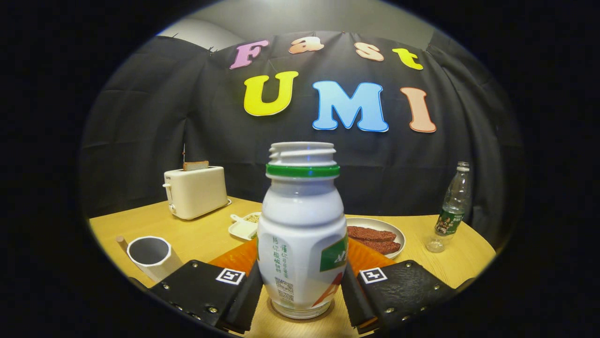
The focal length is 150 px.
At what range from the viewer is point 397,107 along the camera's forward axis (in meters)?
0.572

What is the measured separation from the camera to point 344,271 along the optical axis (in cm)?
8.1

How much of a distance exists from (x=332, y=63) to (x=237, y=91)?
23.17 inches

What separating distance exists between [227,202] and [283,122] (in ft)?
1.588

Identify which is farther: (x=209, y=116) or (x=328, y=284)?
(x=209, y=116)

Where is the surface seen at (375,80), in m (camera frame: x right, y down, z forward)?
(0.364, -0.558, 0.580)

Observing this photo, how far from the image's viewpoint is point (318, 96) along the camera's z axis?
2.135ft

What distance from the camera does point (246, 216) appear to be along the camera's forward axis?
0.420m

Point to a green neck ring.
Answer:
[303,171]

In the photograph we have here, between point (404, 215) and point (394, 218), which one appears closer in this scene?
point (394, 218)

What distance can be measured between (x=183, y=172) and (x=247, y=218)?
0.244 meters

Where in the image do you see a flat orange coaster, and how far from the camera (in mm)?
(239, 258), 89 mm

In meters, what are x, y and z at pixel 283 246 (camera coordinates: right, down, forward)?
(-0.010, 0.040, 0.067)

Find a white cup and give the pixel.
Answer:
(151, 256)

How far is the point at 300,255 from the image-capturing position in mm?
65

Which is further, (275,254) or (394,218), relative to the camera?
(394,218)

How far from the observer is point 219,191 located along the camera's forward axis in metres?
0.487

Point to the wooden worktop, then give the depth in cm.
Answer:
(206, 235), 30.6 cm

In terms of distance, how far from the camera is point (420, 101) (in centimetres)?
53.3

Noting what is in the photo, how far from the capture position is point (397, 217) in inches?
17.78
